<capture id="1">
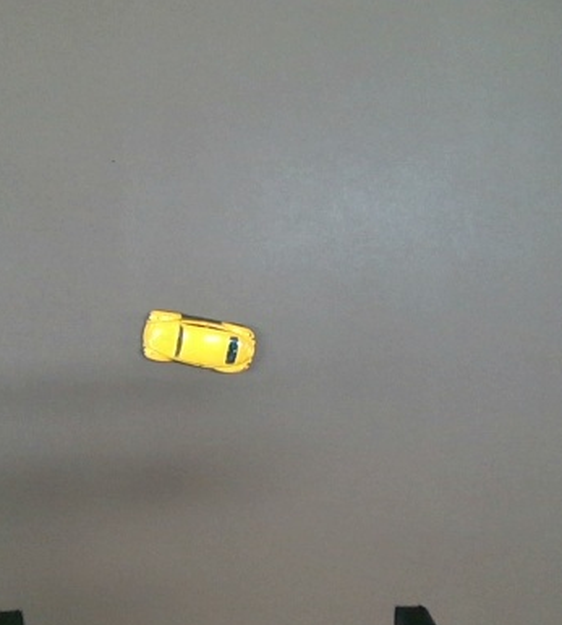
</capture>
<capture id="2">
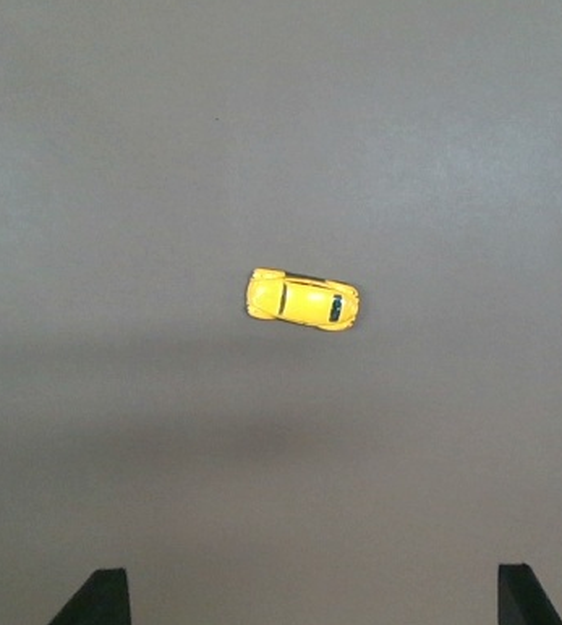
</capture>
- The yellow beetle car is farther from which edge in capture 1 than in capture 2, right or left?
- right
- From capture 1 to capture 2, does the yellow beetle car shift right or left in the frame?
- right
